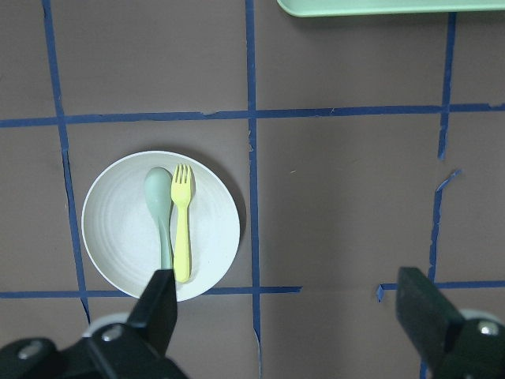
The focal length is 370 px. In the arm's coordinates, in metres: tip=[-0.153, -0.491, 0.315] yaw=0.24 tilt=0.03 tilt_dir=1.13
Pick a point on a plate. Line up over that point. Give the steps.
Plate: pixel (120, 233)
Where the gripper would land: (269, 172)
Error right in the image ~ -0.198 m
Error up in the image ~ -0.077 m
Image right, in the arm's axes = (cos(yaw), sin(yaw)) = (cos(0.24), sin(0.24)) = (0.971, 0.238)
Image up, in the arm's axes = (-sin(yaw), cos(yaw)) = (-0.238, 0.971)
Move = error right * image right + error up * image up = -0.198 * (0.971, 0.238) + (-0.077) * (-0.238, 0.971) = (-0.174, -0.122) m
New position = tip + move = (-0.153, -0.491) + (-0.174, -0.122) = (-0.327, -0.613) m
Length of the move = sqrt((-0.174)**2 + (-0.122)**2) = 0.213 m
Lined up already (within 0.02 m)? 0.213 >= 0.02, so no
